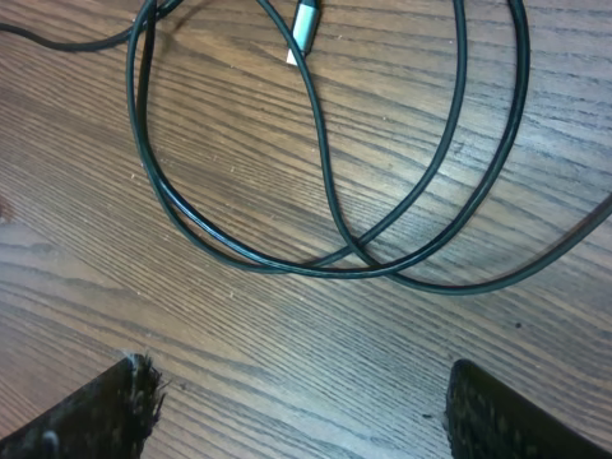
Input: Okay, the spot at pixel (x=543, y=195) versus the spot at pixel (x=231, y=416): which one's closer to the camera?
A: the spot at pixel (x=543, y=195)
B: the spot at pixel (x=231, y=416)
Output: A: the spot at pixel (x=543, y=195)
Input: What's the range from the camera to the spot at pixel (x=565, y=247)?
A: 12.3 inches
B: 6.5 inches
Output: B: 6.5 inches
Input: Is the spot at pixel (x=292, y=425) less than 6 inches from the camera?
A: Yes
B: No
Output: B: No
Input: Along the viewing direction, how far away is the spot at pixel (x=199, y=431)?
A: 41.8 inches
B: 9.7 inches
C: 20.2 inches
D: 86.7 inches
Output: B: 9.7 inches
